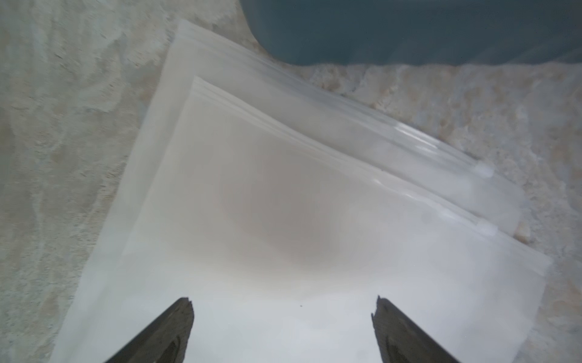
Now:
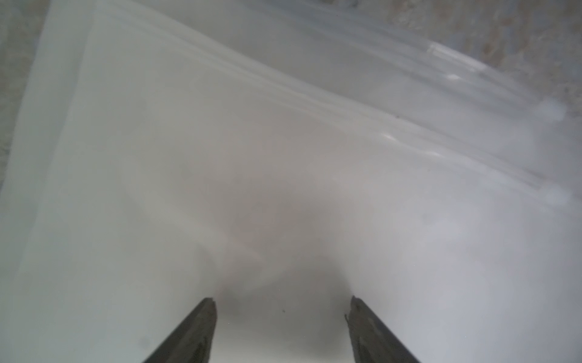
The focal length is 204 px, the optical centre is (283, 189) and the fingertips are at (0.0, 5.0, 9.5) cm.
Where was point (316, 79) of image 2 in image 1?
[329, 142]
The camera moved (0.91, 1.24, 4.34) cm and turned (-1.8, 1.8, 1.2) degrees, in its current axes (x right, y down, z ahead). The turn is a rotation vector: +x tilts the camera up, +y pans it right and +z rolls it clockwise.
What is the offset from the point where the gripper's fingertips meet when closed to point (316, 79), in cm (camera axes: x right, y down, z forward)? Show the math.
Same point in image 1: (329, 142)
Lens distortion: small
With the camera's turn undone = (329, 142) rotated by (1.8, -1.8, -1.2) degrees = (322, 135)
Disparity in y = 135 − 79 = 56 px
Pixels from centre = 135 − 189 = -54 px
Depth = (focal length × move down − pixels from centre × move ahead) ÷ disparity = (204 × 1.24 − (-54) × 4.34) ÷ 56 = (252.96 − (-234.36)) ÷ 56 = 487.32 ÷ 56 = 8.7 cm
Right of the camera ≈ 1.5 cm
Down from the camera ≈ -4.5 cm
Offset = (right, down, depth) − fingertips = (1.5, -4.5, 8.7) − (0.0, 5.0, 9.5) = (1.5, -9.5, -0.8) cm
Between the fingers? no
